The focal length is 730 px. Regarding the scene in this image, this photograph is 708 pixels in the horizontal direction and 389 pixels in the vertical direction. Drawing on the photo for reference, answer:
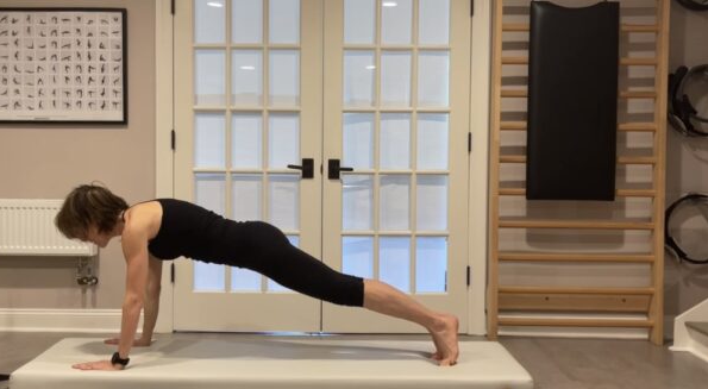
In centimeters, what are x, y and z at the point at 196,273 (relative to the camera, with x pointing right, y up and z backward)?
(-90, -45, -414)

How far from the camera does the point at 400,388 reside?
276cm

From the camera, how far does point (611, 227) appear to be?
4.05 m

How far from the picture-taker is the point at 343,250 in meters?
4.13

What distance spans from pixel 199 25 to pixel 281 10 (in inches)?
18.6

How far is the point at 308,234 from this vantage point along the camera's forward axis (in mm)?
4120

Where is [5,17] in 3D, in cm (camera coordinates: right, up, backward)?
(-196, 100, -405)

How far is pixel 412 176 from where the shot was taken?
4133 millimetres

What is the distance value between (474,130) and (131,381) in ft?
7.63

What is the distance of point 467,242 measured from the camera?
4160 mm

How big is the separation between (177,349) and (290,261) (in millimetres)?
687

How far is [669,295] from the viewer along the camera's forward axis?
4.22 m

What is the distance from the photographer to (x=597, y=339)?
13.5 feet

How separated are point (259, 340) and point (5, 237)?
5.43ft

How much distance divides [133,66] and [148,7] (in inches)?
13.3

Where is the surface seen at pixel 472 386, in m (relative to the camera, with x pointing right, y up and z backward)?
(0.45, -0.72, -2.77)

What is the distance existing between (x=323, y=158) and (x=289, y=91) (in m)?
0.43

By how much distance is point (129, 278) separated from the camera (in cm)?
273
